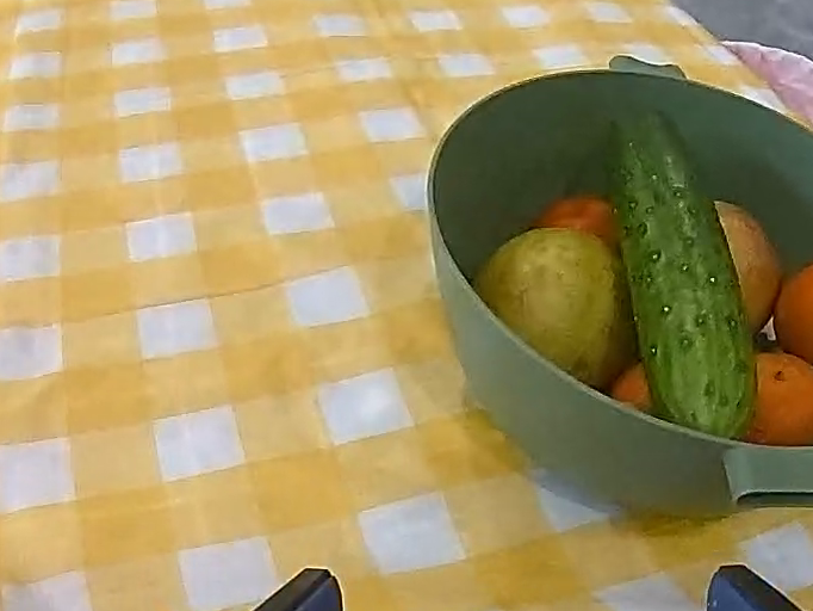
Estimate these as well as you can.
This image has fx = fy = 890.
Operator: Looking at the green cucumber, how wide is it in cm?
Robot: roughly 3.5 centimeters
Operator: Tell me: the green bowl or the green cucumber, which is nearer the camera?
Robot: the green cucumber
